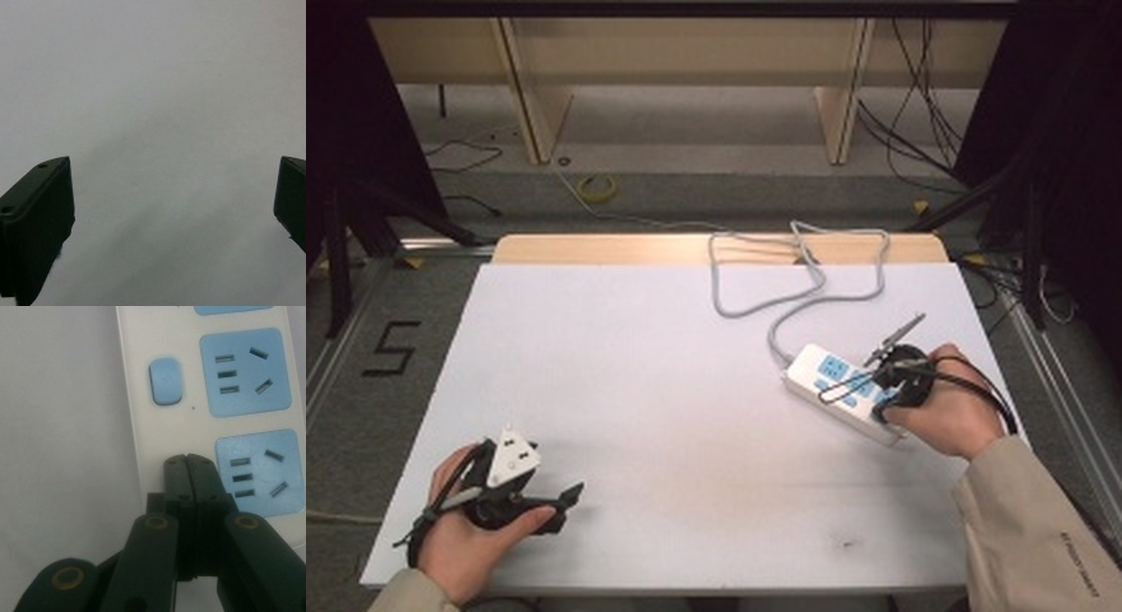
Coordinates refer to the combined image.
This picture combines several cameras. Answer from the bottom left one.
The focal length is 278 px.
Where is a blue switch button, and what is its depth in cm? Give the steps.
Pixel: (166, 382)
Endpoints: (165, 357), (165, 404)
Size in pixels = 404 − 357 = 47 px
True size ≈ 1.9 cm
Distance from the camera = focal length × true size / size in pixels = 278 × 1.9 / 47 = 11.2 cm
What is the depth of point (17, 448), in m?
0.13
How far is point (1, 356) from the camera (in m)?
0.13
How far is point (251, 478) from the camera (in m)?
0.11
